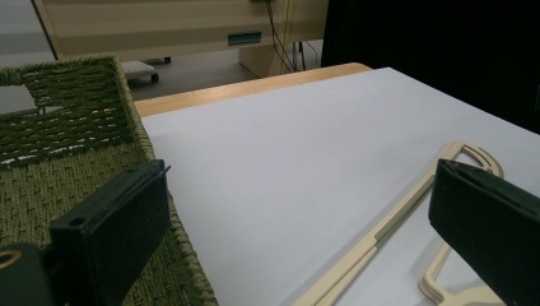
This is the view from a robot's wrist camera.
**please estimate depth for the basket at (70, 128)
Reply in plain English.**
Looks like 33.5 centimetres.

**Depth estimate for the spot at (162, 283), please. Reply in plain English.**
Approximately 23.4 centimetres.

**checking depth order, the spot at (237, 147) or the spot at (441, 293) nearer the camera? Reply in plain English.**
That would be the spot at (441, 293).

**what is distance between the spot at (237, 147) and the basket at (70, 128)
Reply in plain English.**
roughly 20.8 centimetres

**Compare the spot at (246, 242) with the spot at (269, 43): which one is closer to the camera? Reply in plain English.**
Looks like the spot at (246, 242).

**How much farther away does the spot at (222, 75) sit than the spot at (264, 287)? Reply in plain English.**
Around 176.3 centimetres, I think.

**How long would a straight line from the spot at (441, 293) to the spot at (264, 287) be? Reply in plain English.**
Roughly 16.0 centimetres in a straight line.

